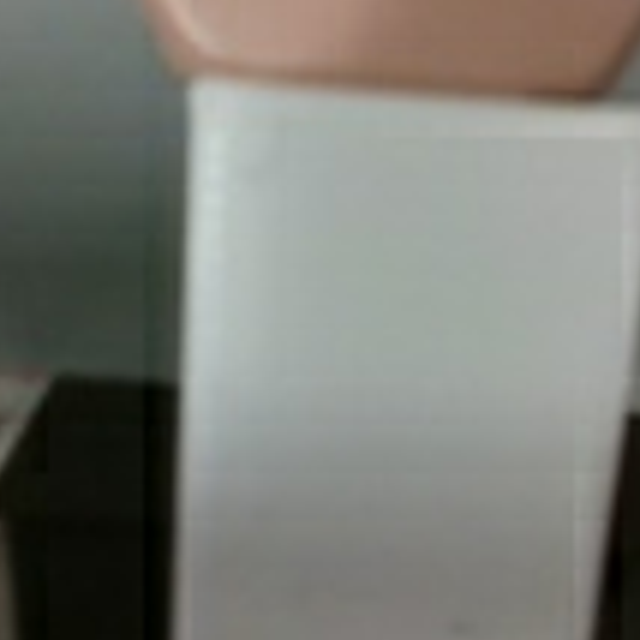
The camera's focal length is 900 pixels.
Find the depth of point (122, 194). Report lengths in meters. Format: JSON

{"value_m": 0.128}

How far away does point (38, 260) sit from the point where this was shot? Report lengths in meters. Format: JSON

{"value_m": 0.130}

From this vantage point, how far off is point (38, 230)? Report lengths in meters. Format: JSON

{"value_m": 0.129}

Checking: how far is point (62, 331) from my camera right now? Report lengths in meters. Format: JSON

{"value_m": 0.133}

